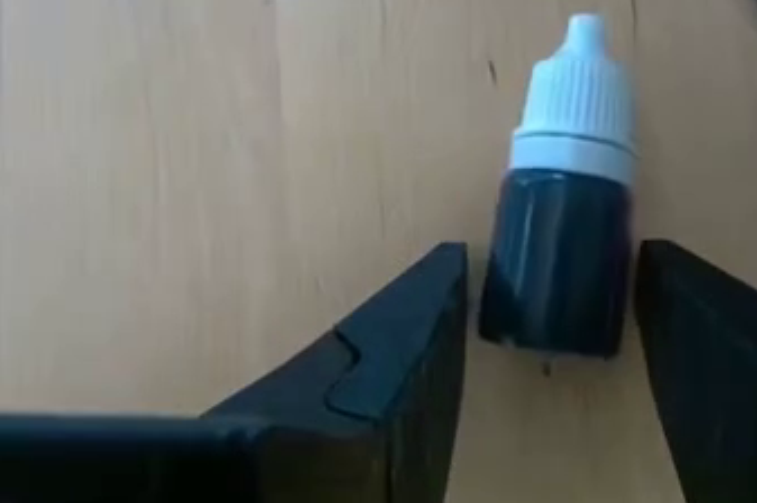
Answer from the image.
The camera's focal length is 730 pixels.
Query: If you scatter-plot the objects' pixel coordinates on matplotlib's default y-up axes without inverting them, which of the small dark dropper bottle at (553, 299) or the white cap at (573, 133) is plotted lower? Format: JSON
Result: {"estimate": "the white cap"}
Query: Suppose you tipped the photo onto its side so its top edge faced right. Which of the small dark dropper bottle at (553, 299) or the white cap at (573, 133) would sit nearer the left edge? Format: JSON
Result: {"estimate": "the small dark dropper bottle"}
